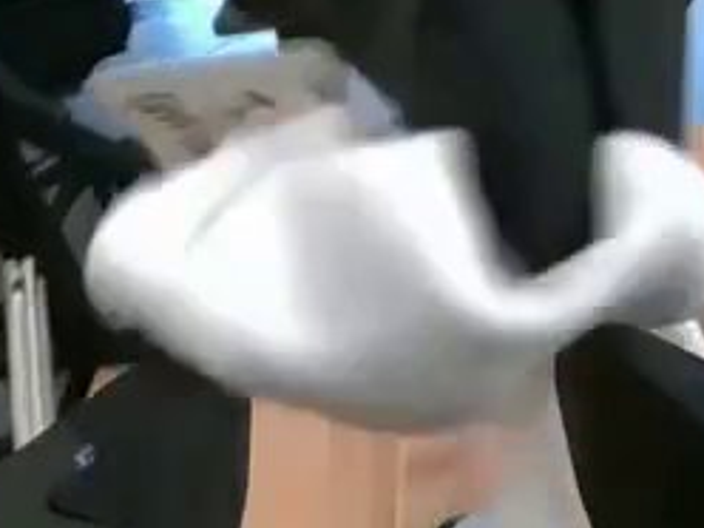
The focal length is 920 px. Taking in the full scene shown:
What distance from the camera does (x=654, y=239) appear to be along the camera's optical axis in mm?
89

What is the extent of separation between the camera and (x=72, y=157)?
1.895 ft

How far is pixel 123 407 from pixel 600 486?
0.050 metres

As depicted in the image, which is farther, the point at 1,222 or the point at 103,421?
the point at 1,222

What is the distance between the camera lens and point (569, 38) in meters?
0.090

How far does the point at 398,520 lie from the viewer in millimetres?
527

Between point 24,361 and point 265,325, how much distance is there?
0.583 m

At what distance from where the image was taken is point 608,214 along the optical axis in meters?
0.088

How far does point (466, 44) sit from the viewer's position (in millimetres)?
93

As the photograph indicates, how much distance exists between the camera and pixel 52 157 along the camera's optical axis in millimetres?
592

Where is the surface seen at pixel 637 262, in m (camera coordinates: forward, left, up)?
(0.090, -0.028, 0.000)

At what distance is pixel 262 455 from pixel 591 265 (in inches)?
20.43

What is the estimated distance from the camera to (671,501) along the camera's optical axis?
0.269 ft

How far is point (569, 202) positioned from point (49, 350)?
0.611m

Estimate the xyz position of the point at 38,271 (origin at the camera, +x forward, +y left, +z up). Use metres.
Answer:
(0.638, 0.218, -0.004)

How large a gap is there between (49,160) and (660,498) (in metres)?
0.565

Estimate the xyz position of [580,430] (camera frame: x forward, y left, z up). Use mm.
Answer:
(101, -25, -18)

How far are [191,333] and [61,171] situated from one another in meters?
0.548

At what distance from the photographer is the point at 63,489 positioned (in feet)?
0.208
